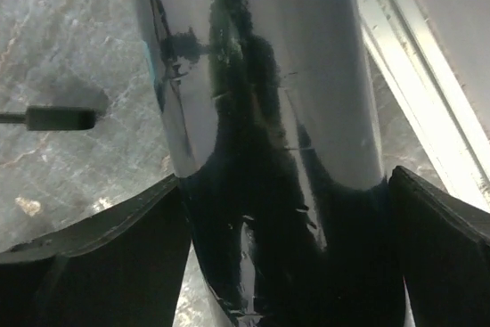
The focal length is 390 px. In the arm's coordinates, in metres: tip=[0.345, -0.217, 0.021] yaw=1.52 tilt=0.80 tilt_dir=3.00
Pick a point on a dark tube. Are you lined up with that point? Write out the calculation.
Dark tube: pixel (277, 49)
Where the gripper would land if it went straight down: (292, 173)
Gap right in the image: about -0.008 m
Gap up in the image: about 0.042 m
Image right, in the arm's axes = (cos(yaw), sin(yaw)) = (cos(1.52), sin(1.52)) = (0.051, 0.999)
Image up, in the arm's axes = (-sin(yaw), cos(yaw)) = (-0.999, 0.051)
Move = gap right * image right + gap up * image up = -0.008 * (0.051, 0.999) + 0.042 * (-0.999, 0.051) = (-0.042, -0.006) m
Goal = tip + move = (0.345, -0.217) + (-0.042, -0.006) = (0.303, -0.223) m
Length of the move = sqrt((-0.042)^2 + (-0.006)^2) = 0.042 m
Lined up (within 0.02 m)? 0.042 >= 0.02, so no
